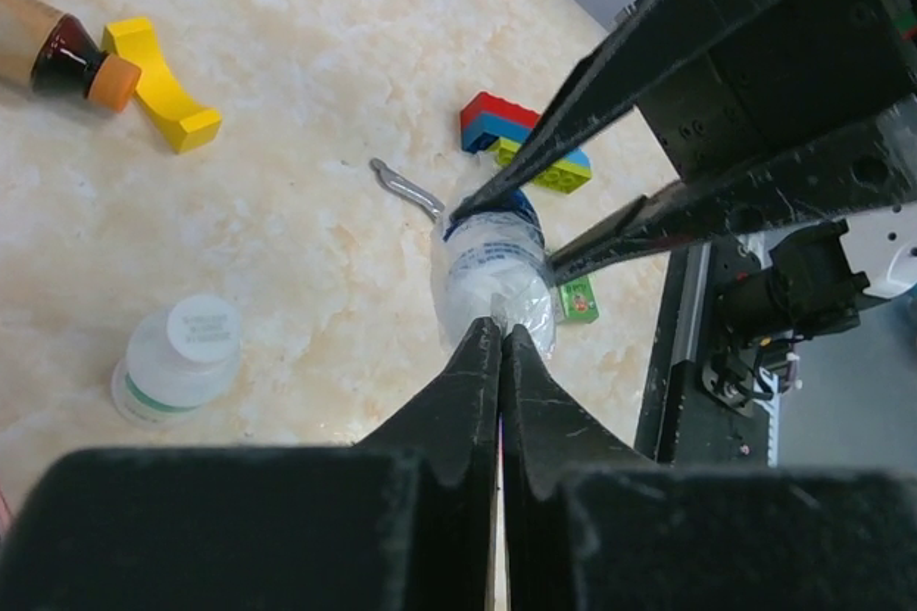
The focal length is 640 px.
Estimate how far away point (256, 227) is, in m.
0.388
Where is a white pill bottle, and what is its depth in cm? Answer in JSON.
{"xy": [175, 359], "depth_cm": 24.8}
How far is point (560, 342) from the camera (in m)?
0.498
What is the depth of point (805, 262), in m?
0.532
